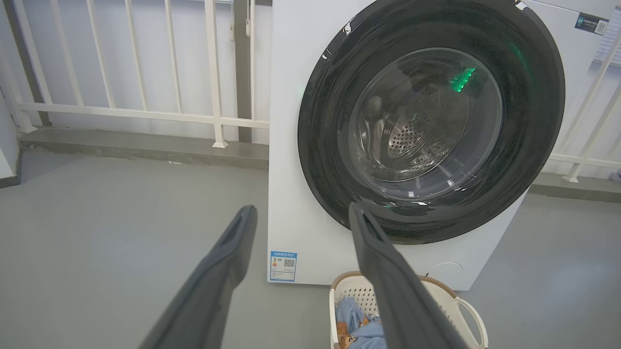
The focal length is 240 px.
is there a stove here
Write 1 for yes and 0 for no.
0
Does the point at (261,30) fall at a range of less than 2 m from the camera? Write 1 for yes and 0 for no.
1
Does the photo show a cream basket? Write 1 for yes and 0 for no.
1
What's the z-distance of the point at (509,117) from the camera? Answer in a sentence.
The point at (509,117) sits about 0.416 m away.
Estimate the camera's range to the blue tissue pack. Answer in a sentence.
No blue tissue pack in view, so I can't say.
